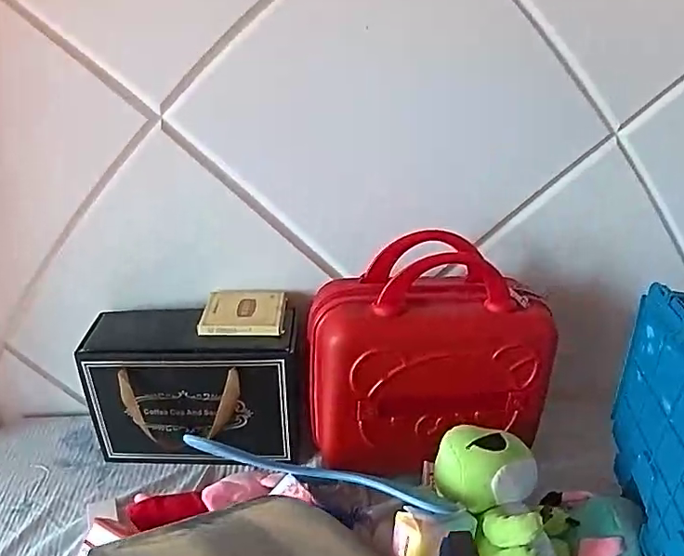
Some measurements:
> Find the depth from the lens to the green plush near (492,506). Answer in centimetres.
51.0
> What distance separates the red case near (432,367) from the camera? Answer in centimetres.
63.4
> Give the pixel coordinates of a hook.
hook not visible
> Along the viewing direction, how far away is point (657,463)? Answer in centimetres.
50.7
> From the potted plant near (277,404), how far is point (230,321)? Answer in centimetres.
not in view
